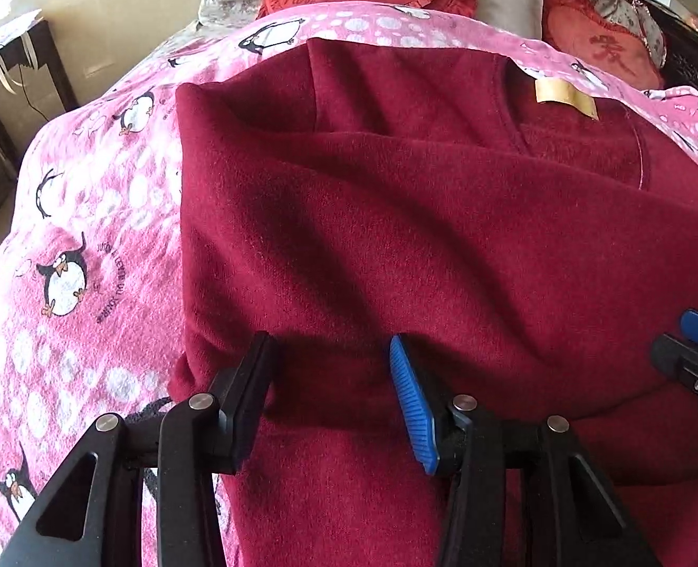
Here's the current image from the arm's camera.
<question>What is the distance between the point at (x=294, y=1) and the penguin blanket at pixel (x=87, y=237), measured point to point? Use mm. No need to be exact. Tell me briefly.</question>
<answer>Roughly 554 mm in a straight line.</answer>
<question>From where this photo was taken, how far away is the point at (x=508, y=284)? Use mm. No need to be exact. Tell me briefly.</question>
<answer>119 mm.</answer>
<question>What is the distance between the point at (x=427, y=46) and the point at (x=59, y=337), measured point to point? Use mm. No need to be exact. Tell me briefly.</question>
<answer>I get 292 mm.</answer>
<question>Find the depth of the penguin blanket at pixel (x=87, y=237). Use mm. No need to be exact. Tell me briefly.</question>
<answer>Somewhere near 152 mm.</answer>
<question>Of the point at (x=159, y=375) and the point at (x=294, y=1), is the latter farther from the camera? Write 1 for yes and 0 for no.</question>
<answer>1</answer>
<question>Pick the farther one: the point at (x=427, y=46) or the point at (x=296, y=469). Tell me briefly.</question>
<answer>The point at (x=427, y=46) is the more distant one.</answer>
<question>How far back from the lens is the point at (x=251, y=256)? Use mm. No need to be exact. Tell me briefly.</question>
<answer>Close to 110 mm.</answer>
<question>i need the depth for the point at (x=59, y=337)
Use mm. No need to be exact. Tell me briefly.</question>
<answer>It's 118 mm away.</answer>
